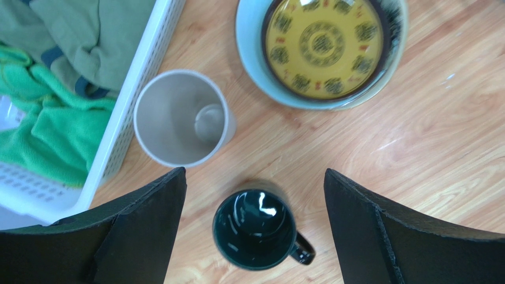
<question>With col = 1 - int(2 * x / width), which index would the white lattice basket at (39, 201) get, column 0 or column 1?</question>
<answer>Column 1.</answer>
<question>Would a small pan to the left move the white lattice basket at (39, 201) closer to the edge of the picture?</question>
<answer>No.</answer>
<question>If the green cloth at (51, 145) were pushed to the left in the image, would it end up nearer the photo's centre?</question>
<answer>No.</answer>
